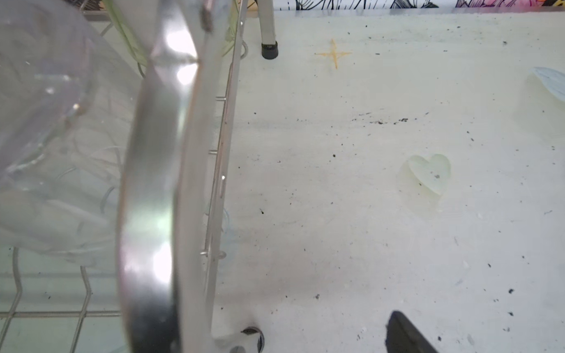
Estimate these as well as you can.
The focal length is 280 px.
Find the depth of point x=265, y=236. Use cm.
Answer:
I'd estimate 20.0 cm.
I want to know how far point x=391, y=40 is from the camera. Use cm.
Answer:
Its depth is about 27.4 cm.
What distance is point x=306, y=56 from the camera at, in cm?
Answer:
I'd estimate 26.7 cm.
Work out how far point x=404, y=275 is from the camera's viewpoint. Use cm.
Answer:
The depth is 18.7 cm.
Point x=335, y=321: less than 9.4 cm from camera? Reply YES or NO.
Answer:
NO
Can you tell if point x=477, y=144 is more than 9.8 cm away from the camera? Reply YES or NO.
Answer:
YES
